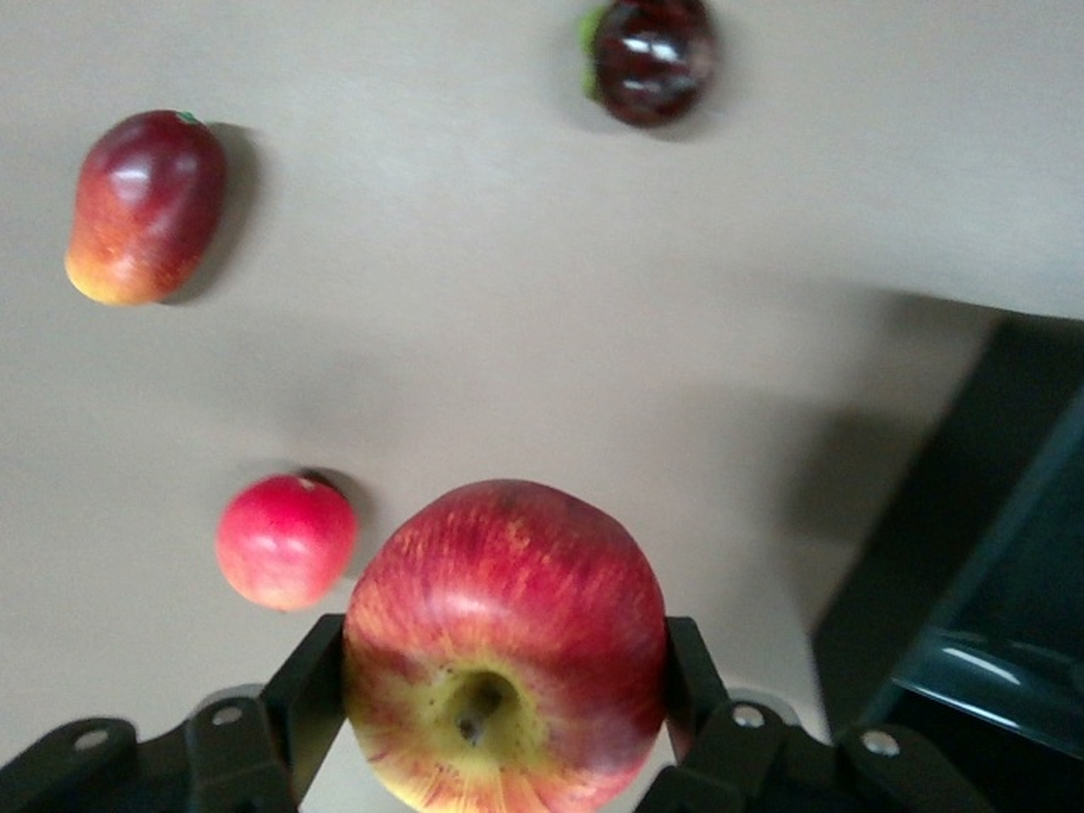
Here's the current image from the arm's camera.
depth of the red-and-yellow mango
I'd say 33.3 centimetres.
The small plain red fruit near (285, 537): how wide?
Looks like 7.5 centimetres.
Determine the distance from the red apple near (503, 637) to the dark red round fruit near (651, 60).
Looks like 25.2 centimetres.
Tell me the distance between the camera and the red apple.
It's about 12.3 centimetres away.
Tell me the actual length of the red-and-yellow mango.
It's 10.4 centimetres long.
